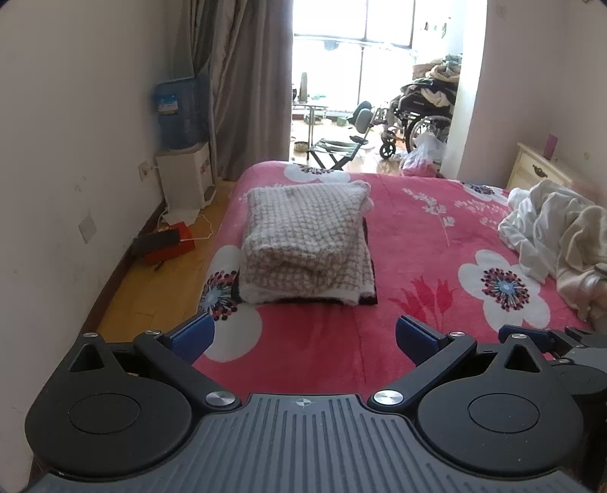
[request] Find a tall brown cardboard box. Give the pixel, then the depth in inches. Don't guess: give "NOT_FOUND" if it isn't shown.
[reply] NOT_FOUND
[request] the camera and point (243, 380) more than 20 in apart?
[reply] no
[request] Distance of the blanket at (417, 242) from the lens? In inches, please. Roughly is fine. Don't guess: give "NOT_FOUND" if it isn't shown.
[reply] 23 in
